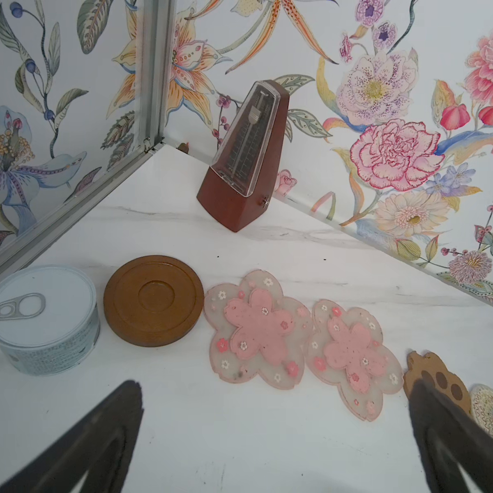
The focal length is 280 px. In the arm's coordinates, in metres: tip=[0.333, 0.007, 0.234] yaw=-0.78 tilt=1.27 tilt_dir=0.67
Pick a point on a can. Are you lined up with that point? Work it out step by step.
Can: at (40, 312)
Spot straight below the gripper: (182, 483)
Offset right in the picture ≈ -0.145 m
Offset up in the picture ≈ 0.094 m
Picture right, in the arm's axes = (cos(yaw), sin(yaw)) = (cos(-0.78), sin(-0.78)) = (0.711, -0.703)
Picture up, in the arm's axes = (-sin(yaw), cos(yaw)) = (0.703, 0.711)
Move = offset right × picture right + offset up × picture up = -0.145 × (0.711, -0.703) + 0.094 × (0.703, 0.711) = (-0.037, 0.169) m
New position = tip + move = (0.333, 0.007) + (-0.037, 0.169) = (0.296, 0.176) m
Distance to move = √((-0.037)² + 0.169²) = 0.173 m
Lined up (within 0.02 m)? 0.173 ≥ 0.02, so no
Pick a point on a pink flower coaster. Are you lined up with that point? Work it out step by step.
Pink flower coaster: at (349, 360)
Spot straight below the gripper: (182, 483)
Offset right in the picture ≈ 0.199 m
Offset up in the picture ≈ 0.128 m
Picture right, in the arm's axes = (cos(yaw), sin(yaw)) = (cos(-0.78), sin(-0.78)) = (0.711, -0.703)
Picture up, in the arm's axes = (-sin(yaw), cos(yaw)) = (0.703, 0.711)
Move = offset right × picture right + offset up × picture up = 0.199 × (0.711, -0.703) + 0.128 × (0.703, 0.711) = (0.231, -0.049) m
New position = tip + move = (0.333, 0.007) + (0.231, -0.049) = (0.564, -0.042) m
Distance to move = √(0.231² + (-0.049)²) = 0.236 m
Lined up (within 0.02 m)? 0.236 ≥ 0.02, so no
